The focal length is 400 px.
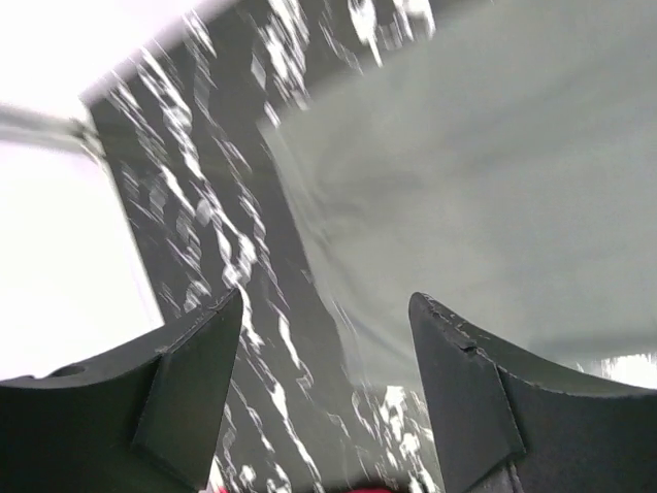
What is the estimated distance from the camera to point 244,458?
0.44m

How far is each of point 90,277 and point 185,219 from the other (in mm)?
136

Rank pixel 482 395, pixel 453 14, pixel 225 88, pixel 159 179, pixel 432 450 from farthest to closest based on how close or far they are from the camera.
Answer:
1. pixel 159 179
2. pixel 225 88
3. pixel 432 450
4. pixel 453 14
5. pixel 482 395

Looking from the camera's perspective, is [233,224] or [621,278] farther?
[233,224]

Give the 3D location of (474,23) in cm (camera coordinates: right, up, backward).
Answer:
(11.8, 18.0, -32.3)

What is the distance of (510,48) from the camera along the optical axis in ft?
1.03

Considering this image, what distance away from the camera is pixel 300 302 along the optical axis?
0.40m

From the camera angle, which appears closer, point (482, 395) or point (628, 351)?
point (482, 395)

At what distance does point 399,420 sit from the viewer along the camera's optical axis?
374mm

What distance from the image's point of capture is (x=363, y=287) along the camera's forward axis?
1.230 feet

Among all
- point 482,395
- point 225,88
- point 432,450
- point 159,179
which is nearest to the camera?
point 482,395

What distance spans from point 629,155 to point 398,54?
0.647 ft

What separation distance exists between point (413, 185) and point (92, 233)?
1.256 ft

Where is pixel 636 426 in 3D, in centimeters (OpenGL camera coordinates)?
(3.4, -2.0, -4.4)

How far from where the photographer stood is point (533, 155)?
317mm

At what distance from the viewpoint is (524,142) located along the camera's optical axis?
1.045 ft

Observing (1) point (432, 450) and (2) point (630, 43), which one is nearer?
(2) point (630, 43)

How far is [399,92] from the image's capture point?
0.35m

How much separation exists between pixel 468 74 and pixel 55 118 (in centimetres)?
46.6

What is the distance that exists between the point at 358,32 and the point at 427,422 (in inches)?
14.06

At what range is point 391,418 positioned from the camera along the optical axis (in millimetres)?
376

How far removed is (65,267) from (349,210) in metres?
0.32

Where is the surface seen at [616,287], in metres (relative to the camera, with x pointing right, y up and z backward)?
(0.222, -0.031, -0.305)
